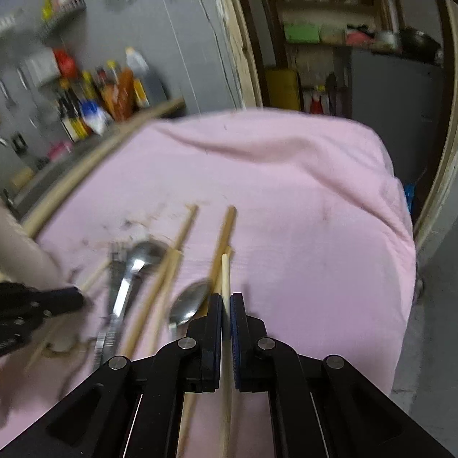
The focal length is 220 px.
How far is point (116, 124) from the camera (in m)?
0.669
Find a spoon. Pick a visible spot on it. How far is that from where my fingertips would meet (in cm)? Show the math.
Where the fingertips would meet: at (224, 303), depth: about 12.9 cm
Spoon: at (187, 303), depth: about 15.6 cm
Ahead = object depth - fingertip depth = 15.6 - 12.9 = 2.7 cm
Right of the fingertips: about -2.6 cm
Down from the fingertips: about 0.8 cm
Total distance = sqrt(ahead^2 + right^2 + down^2) = sqrt(2.7^2 + (-2.6)^2 + 0.8^2) = 3.8 cm
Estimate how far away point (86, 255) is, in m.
0.228
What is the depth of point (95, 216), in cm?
27.8
